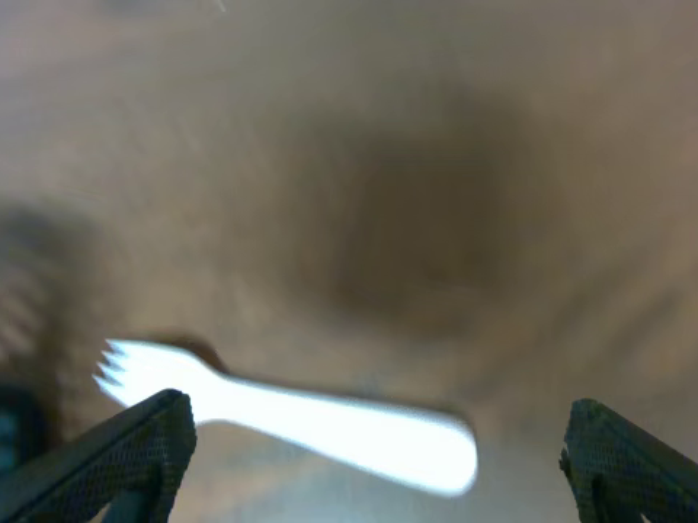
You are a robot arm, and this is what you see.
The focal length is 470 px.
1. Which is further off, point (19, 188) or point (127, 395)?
point (19, 188)
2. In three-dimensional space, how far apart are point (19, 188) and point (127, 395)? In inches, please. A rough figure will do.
5
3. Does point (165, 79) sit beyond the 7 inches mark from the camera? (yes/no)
Yes
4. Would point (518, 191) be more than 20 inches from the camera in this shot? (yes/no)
No
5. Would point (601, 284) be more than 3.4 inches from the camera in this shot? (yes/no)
Yes
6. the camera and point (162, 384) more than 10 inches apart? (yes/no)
No
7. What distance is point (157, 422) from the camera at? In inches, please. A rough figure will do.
3
